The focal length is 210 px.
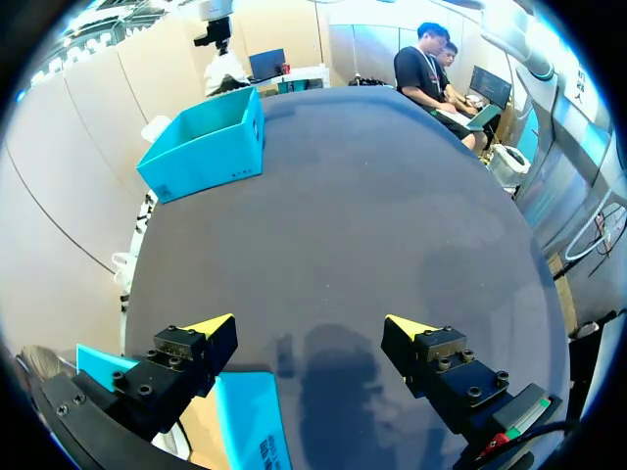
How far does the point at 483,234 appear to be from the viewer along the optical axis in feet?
1.031

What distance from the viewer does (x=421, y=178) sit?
410 mm

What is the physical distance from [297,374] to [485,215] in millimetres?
478

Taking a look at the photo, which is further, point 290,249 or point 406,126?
point 406,126

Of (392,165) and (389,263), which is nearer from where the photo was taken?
(389,263)

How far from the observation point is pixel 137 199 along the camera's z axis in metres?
1.504

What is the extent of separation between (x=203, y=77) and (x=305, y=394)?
9.972ft

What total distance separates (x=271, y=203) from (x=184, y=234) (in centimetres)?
20.5

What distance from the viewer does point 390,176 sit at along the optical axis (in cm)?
41.8

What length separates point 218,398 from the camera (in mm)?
207

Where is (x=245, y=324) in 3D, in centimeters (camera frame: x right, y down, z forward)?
(-9.8, 12.6, 27.9)

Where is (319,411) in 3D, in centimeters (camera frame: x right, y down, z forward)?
(1.1, 22.5, 20.2)

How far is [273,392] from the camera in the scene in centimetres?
21.6

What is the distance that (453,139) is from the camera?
0.507 m

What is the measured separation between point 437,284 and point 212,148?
1.625 ft

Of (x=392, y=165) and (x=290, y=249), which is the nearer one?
(x=290, y=249)

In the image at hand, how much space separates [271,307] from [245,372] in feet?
0.349

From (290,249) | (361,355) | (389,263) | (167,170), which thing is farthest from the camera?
(167,170)

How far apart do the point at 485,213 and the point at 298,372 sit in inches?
18.95

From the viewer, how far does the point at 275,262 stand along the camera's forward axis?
332mm

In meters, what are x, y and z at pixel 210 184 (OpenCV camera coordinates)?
(-0.247, -0.134, 0.451)

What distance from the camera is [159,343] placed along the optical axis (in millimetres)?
59

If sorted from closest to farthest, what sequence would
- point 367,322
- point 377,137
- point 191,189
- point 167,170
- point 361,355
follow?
1. point 361,355
2. point 367,322
3. point 167,170
4. point 191,189
5. point 377,137
